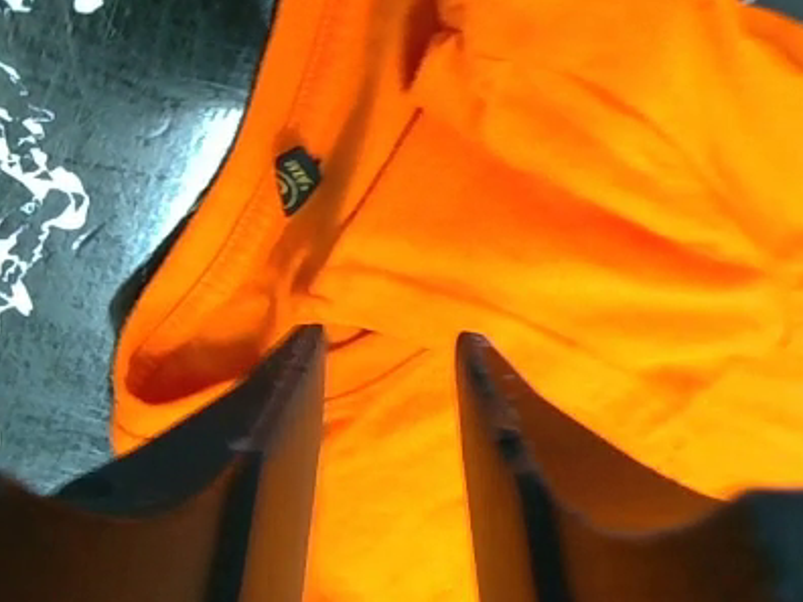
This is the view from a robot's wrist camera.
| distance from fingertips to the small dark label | 3.0 inches |
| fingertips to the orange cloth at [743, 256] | 6.7 inches |
